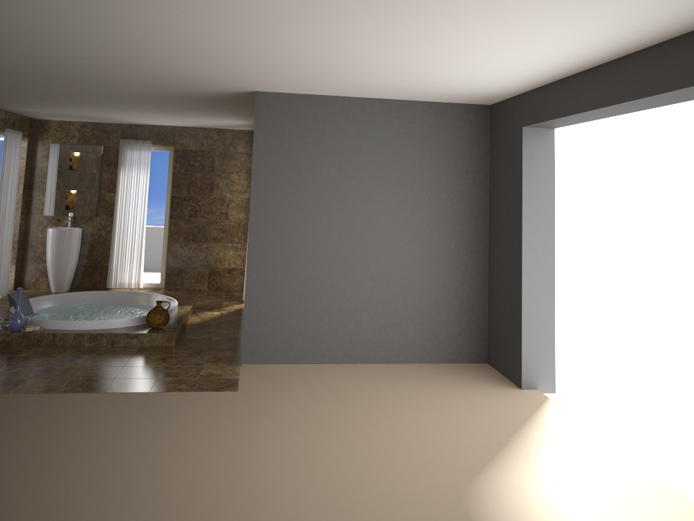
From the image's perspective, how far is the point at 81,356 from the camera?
5688 millimetres

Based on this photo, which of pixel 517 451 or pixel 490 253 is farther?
pixel 490 253

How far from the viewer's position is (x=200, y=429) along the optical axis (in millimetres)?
4190

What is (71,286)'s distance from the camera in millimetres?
9008

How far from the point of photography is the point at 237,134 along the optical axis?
9076mm

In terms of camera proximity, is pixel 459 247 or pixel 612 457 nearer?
pixel 612 457

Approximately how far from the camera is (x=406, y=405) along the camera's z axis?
479 cm

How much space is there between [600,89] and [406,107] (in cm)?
213

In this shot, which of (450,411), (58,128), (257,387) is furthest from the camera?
(58,128)

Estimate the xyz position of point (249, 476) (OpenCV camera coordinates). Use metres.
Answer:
(-0.54, 1.16, 3.59)

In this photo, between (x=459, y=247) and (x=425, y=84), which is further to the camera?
(x=459, y=247)

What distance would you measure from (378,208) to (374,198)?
11 cm

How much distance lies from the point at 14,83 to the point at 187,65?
227cm

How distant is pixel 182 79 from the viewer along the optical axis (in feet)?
16.0

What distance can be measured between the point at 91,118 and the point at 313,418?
600 cm

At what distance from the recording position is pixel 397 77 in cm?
445

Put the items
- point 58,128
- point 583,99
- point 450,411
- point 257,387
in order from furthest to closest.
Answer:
point 58,128 → point 257,387 → point 450,411 → point 583,99

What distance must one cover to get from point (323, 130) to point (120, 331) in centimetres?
285

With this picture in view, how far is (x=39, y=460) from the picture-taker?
145 inches

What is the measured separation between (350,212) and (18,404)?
2985mm

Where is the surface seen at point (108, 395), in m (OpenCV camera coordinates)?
(-1.78, 0.98, 4.73)

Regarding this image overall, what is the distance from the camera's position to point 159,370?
537 cm

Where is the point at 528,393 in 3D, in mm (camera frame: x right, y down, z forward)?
(1480, 1050, 5159)
